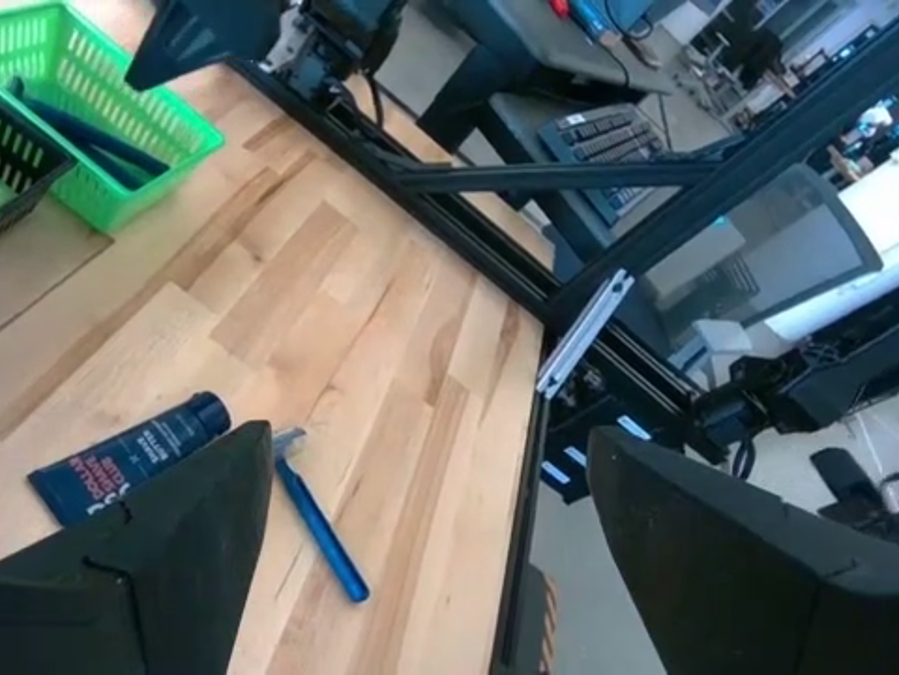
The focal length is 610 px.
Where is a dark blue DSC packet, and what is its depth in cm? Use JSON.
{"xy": [87, 480], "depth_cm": 31.0}
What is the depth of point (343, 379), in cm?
46.4
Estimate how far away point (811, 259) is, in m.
1.583
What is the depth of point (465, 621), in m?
0.411
